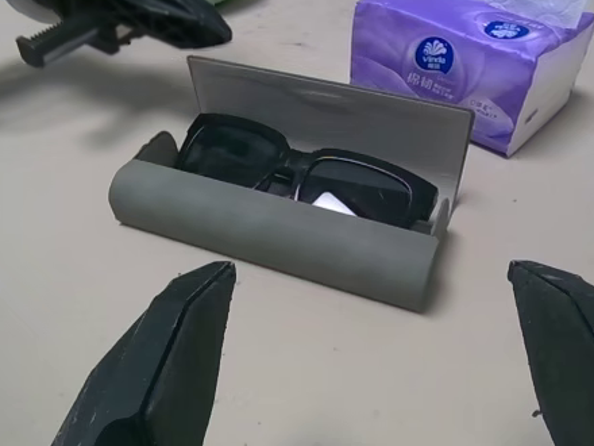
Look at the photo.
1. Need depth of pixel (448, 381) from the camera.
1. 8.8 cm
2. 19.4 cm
2.
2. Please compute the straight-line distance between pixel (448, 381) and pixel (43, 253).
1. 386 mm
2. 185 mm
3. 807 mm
2.
